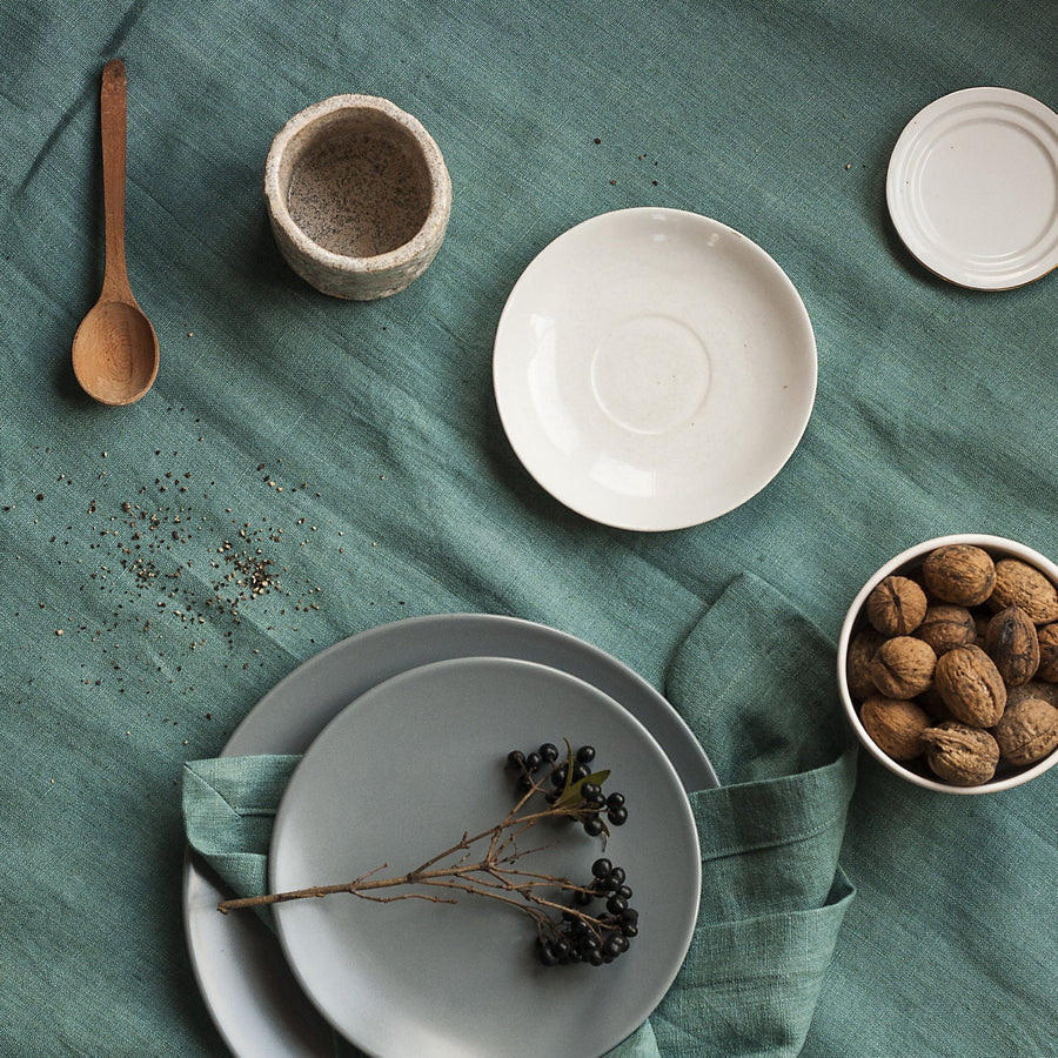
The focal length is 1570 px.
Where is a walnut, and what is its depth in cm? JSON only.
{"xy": [971, 685], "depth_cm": 68.3}
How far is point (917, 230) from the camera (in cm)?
76.7
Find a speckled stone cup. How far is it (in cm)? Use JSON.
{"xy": [356, 196], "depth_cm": 75.6}
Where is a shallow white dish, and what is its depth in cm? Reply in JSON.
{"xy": [655, 368], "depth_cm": 76.1}
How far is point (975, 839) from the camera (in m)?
0.750
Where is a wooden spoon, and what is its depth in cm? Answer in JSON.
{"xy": [115, 308], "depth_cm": 74.9}
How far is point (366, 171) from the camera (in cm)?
75.4
